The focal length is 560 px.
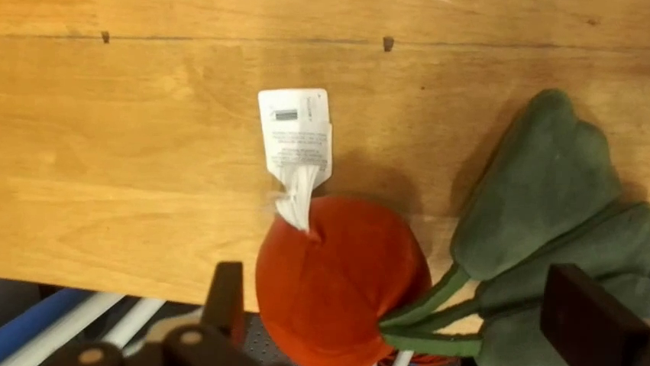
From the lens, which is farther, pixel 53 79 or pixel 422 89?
pixel 53 79

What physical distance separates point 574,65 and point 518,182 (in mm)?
53

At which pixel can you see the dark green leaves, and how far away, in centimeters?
(535, 187), 22.8 centimeters

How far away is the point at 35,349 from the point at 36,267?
45.6cm

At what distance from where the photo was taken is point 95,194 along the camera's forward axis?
30.5 cm

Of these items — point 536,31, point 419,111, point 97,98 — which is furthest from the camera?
point 97,98

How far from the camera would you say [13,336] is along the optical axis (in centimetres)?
103.4

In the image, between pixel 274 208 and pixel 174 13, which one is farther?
pixel 274 208

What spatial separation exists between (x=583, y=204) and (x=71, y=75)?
24.5 centimetres

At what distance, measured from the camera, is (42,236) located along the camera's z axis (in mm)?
326

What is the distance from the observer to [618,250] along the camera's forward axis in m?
0.231

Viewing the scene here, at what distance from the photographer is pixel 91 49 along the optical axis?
0.271 metres

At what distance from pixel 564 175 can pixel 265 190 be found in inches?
5.38

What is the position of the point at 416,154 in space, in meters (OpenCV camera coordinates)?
(0.042, -0.013, 0.261)

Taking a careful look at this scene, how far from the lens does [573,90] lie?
0.238m

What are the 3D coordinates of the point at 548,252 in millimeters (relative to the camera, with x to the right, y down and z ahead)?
(91, 29, 235)

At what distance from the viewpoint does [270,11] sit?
0.247 metres

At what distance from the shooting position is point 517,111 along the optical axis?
245mm
